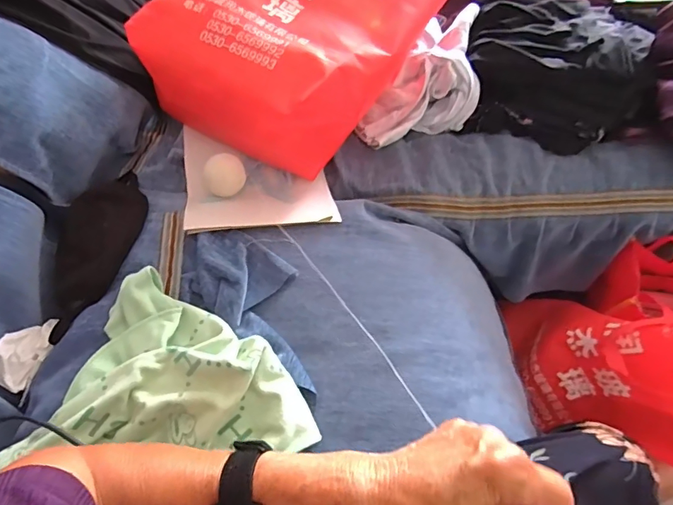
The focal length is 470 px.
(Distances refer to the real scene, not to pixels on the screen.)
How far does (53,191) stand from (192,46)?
26.0cm

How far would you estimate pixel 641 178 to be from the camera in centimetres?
66.6

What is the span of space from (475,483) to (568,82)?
0.583 metres

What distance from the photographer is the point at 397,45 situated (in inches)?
23.48

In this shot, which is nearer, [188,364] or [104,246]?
[188,364]

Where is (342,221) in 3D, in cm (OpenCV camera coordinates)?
(0.4, -3.9, 58.5)

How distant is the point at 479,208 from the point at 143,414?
490mm

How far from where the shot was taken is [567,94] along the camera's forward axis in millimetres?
659

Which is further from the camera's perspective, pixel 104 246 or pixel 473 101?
pixel 473 101

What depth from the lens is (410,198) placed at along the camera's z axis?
649 millimetres

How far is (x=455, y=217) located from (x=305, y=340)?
0.938 feet

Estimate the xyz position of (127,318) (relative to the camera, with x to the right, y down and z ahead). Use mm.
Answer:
(-226, 71, 481)

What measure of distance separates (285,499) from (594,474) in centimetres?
29.5

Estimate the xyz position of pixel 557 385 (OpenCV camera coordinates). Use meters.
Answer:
(0.322, 0.196, 0.724)

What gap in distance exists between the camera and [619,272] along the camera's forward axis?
720 mm

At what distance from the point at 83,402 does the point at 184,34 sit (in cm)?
45.4

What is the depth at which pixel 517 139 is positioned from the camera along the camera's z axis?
0.684 m

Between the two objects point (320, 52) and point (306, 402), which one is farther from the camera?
point (320, 52)

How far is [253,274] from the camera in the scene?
52.9 cm

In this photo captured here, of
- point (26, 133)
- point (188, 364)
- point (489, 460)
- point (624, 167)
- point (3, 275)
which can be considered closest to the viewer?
point (489, 460)

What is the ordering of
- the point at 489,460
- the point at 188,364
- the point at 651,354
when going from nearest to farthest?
the point at 489,460
the point at 188,364
the point at 651,354

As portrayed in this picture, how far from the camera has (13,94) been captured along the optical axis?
53.8cm

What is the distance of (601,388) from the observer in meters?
0.685
